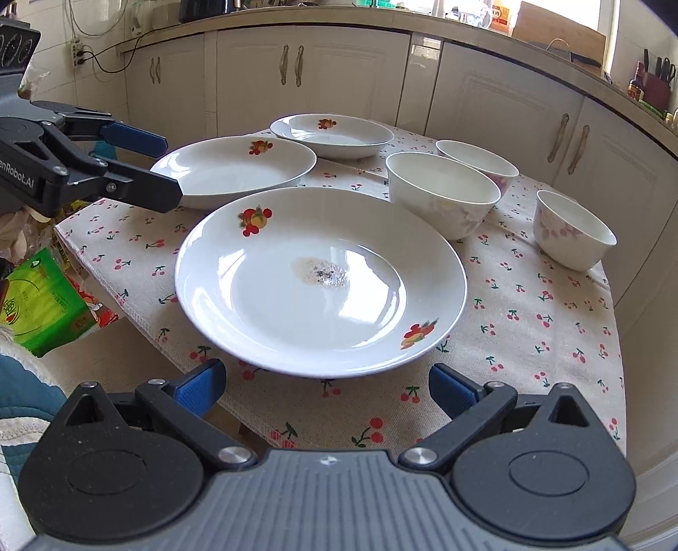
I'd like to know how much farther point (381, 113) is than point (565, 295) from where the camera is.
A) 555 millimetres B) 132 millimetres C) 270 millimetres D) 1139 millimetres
A
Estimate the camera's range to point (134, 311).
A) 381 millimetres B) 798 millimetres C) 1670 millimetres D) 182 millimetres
D
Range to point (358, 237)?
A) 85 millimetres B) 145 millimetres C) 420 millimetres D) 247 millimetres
D
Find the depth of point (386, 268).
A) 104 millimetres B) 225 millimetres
B
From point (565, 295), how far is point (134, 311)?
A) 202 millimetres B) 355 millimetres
B
